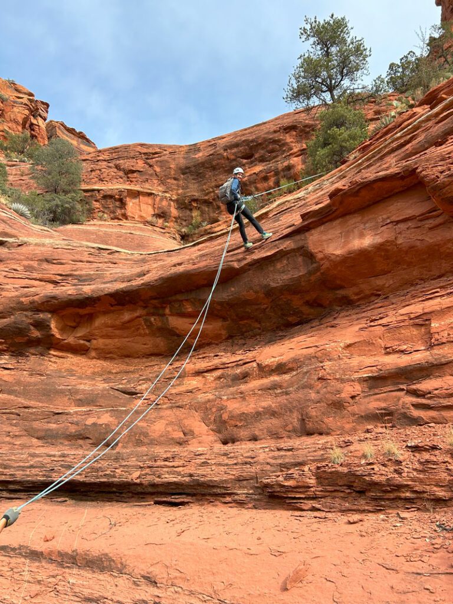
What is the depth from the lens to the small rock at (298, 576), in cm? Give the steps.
Edges: (285, 587), (308, 565)
Physical size across the view ≈ 33.2 cm
Apparent size = √((308 - 285)² + (587 - 565)²) = 32 px
Focal length ≈ 420 px
Distance = focal length · physical size / apparent size = 420 · 33.2 / 32 = 435.8 cm
